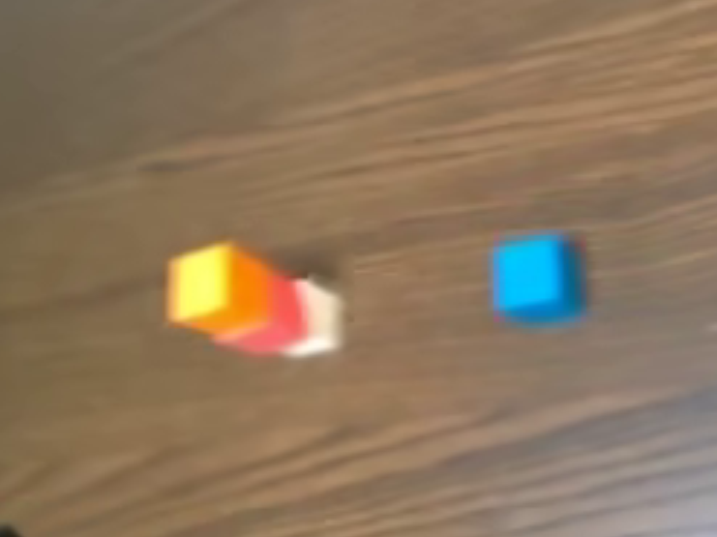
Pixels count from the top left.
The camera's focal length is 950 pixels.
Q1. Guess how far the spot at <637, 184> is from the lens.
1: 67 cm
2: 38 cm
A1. 2

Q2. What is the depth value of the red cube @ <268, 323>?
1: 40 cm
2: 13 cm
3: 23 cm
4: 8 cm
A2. 1

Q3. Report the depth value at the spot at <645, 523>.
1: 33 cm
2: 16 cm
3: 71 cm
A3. 1

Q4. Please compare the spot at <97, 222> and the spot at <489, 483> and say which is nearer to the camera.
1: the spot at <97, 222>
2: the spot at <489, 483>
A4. 2

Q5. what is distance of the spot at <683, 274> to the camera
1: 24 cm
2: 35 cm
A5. 2

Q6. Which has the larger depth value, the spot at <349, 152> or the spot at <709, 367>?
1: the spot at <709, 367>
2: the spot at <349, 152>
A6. 2

